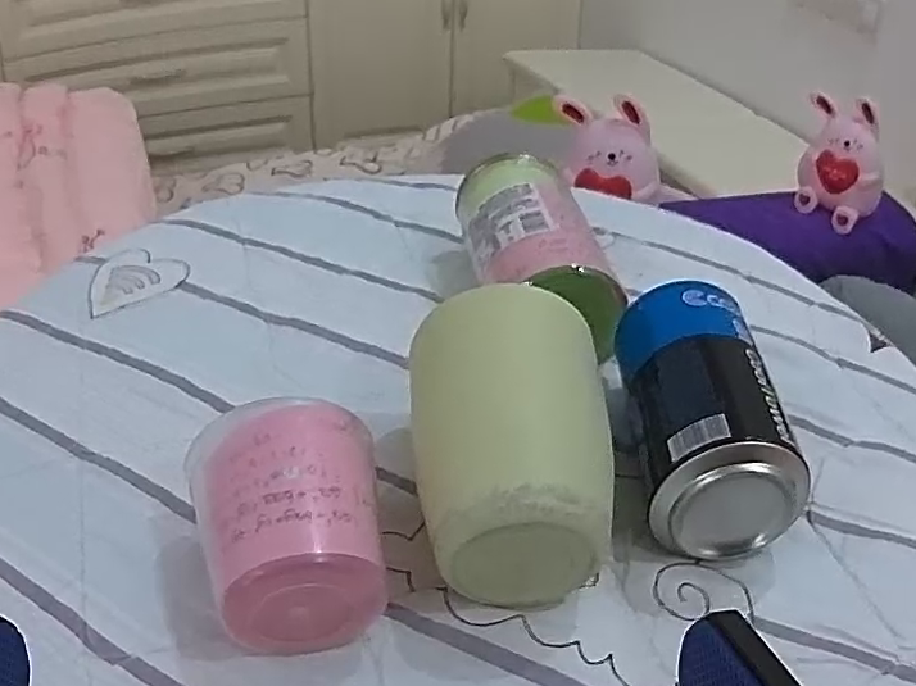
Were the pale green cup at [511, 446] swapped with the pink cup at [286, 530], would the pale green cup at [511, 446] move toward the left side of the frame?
Yes
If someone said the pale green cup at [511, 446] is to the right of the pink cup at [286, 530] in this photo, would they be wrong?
No
